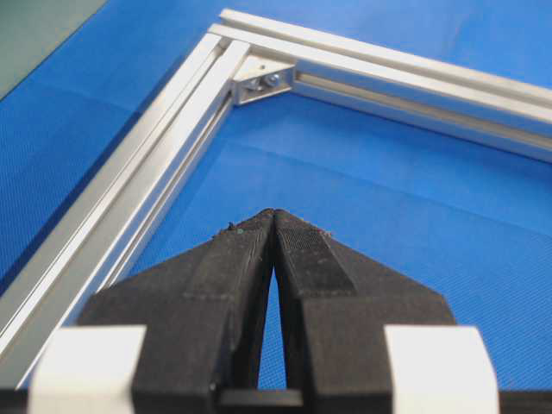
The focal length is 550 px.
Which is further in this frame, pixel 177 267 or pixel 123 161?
pixel 123 161

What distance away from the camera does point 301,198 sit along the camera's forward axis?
0.968 ft

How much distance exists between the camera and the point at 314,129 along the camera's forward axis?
1.082ft

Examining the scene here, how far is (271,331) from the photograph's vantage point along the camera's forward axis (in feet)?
0.792

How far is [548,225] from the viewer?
0.291 meters

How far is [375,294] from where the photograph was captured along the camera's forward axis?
79 mm

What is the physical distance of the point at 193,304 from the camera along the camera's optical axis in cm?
7.4

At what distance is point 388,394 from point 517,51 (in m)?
0.393

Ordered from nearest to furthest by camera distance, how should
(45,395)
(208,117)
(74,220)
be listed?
(45,395) → (74,220) → (208,117)

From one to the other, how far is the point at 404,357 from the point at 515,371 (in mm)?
204

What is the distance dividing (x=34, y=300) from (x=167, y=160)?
9.1cm

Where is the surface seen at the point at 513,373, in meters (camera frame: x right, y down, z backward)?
(0.108, 0.074, -0.237)

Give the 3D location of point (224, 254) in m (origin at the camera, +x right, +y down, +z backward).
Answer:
(-0.008, 0.009, -0.101)

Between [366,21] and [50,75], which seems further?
[366,21]

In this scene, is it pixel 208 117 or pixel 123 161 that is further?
pixel 208 117

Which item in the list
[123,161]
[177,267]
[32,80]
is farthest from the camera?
[32,80]

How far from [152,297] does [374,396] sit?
33mm

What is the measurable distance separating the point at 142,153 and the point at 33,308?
0.309 feet

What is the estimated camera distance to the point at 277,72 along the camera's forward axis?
0.333 m

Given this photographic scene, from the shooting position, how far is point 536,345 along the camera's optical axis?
246 millimetres

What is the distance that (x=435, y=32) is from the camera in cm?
40.3

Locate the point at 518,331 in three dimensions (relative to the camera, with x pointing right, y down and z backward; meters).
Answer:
(0.116, 0.059, -0.250)

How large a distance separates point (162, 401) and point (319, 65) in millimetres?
292
